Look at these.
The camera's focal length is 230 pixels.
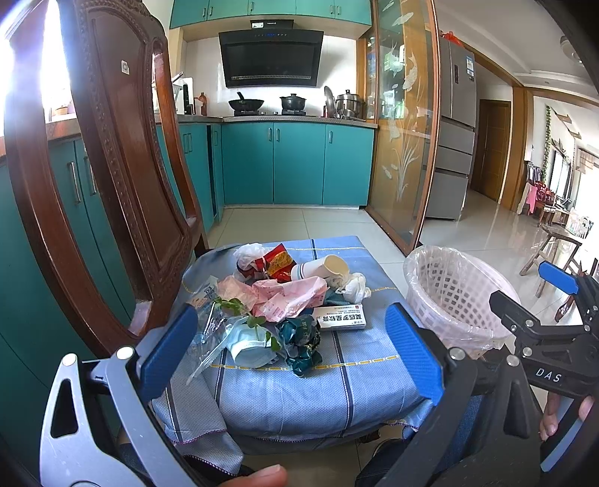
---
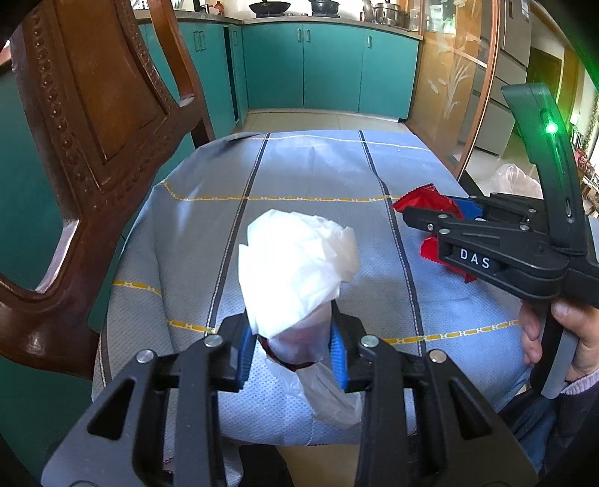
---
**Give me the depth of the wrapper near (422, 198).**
Around 17.0 centimeters.

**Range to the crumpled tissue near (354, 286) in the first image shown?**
Around 33.8 centimeters.

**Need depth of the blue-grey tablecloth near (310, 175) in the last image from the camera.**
About 28.1 centimeters from the camera.

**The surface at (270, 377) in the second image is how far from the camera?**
Approximately 13.6 centimeters.

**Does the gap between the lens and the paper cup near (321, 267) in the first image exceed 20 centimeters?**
yes

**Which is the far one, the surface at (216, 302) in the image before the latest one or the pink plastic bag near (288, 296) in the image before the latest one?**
The pink plastic bag near (288, 296) in the image before the latest one.

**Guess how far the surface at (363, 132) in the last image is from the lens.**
Maybe 36.6 centimeters.

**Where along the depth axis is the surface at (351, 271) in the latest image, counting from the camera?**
Approximately 9.9 centimeters.

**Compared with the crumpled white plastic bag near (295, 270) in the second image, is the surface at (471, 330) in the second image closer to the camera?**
no

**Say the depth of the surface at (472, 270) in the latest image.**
Maybe 9.4 centimeters.

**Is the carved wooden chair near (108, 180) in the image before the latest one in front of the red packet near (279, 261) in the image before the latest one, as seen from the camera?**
yes

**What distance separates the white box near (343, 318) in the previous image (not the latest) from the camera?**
It's about 32.3 centimeters away.

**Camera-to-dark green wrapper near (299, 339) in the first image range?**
About 25.8 centimeters.

